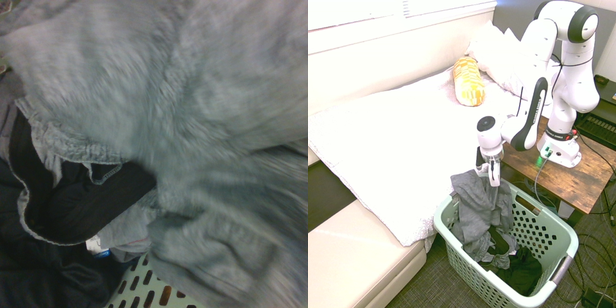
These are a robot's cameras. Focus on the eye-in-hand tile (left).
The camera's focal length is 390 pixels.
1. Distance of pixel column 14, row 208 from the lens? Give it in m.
about 0.546 m
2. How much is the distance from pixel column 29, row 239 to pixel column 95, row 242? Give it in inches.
about 3.5 in
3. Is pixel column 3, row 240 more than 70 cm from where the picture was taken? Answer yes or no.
no
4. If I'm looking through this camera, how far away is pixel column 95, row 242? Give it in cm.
about 54.7 cm
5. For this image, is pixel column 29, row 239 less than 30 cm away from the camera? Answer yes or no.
no
